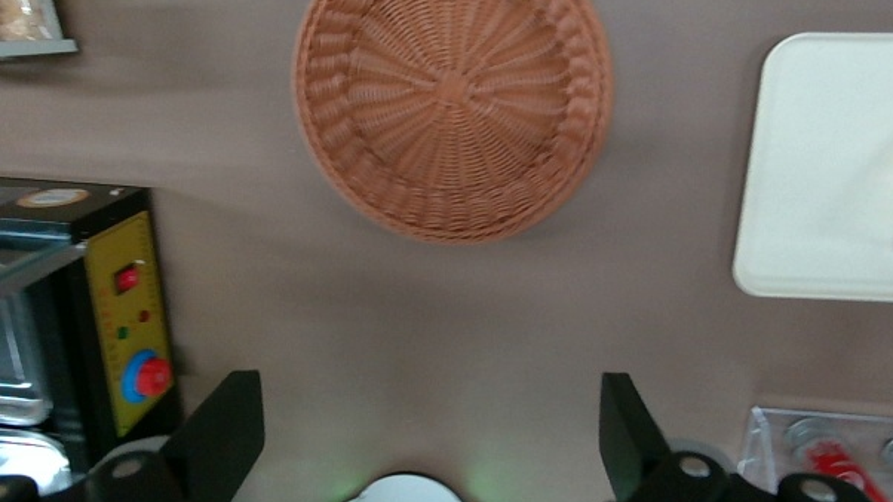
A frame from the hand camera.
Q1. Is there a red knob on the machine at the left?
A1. Yes, there is a red knob on its yellow panel.

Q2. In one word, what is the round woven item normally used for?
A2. Holding

Q3. How far forward, along the gripper's axis, is the basket located at x=453, y=79 from the tips of the jaws?
A3. 420mm

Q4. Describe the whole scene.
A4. A brownish-grey surface holds a round woven basket near the top, a white rectangular tray at the right and a black machine with a yellow control panel at the left. A clear container with a red-labelled item inside sits in the lower right corner, and part of a white round object shows at the bottom. Two black gripper fingers reach in from the bottom edge.

